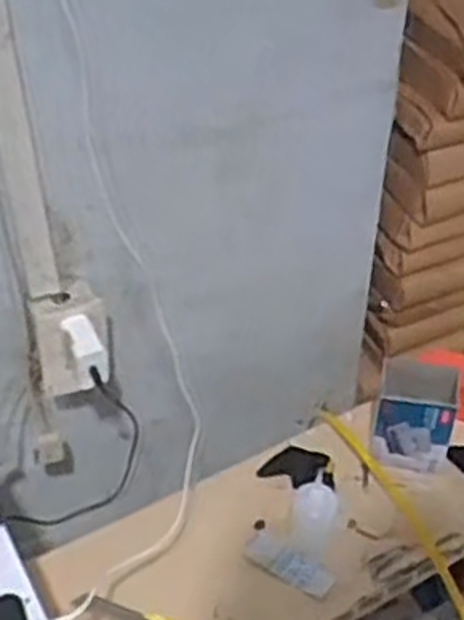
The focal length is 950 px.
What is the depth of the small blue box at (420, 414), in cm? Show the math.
Opposite edges: (425, 361), (402, 468)
Physical span ≈ 12.4 cm
Span in the image = √((425 − 402)² + (468 − 361)²) = 109 px
Distance = focal length × physical span ÷ span in the image = 950 × 12.4 ÷ 109 = 108.1 cm
